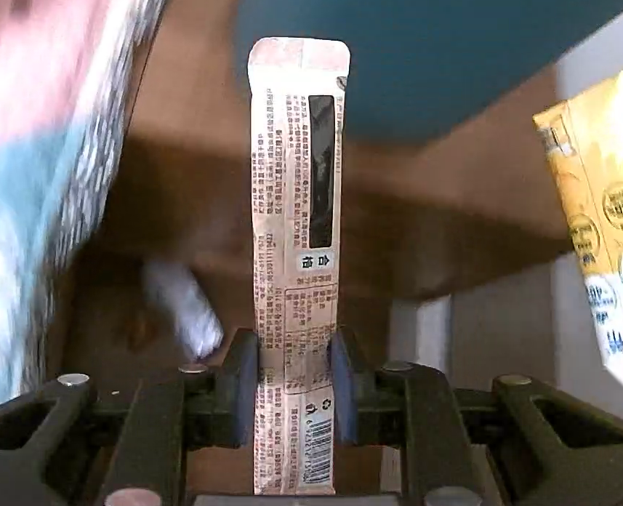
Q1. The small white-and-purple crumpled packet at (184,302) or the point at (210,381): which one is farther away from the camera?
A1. the small white-and-purple crumpled packet at (184,302)

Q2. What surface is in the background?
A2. A brown, wood-like surface

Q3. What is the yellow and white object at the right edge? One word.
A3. Packet

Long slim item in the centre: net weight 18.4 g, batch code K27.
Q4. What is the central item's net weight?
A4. 18.4 g

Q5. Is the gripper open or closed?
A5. Closed on an object

